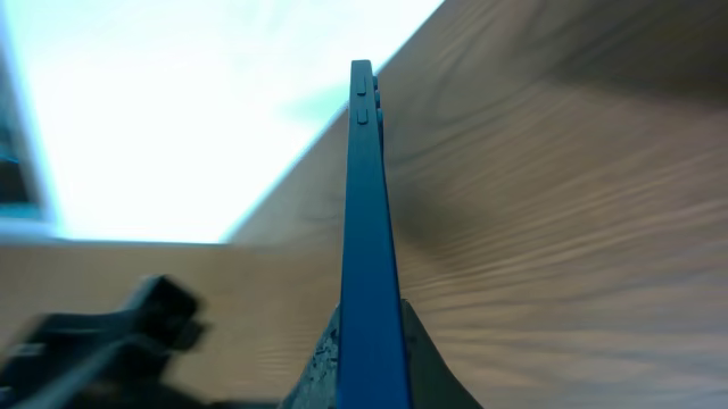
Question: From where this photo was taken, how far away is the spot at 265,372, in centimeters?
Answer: 64.6 cm.

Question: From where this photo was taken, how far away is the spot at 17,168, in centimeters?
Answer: 58.0 cm.

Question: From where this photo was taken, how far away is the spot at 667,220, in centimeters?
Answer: 20.5 cm.

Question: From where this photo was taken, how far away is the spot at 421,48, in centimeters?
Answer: 39.2 cm.

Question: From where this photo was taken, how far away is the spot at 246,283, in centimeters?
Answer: 77.4 cm.

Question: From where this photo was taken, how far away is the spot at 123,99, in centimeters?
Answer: 44.3 cm.

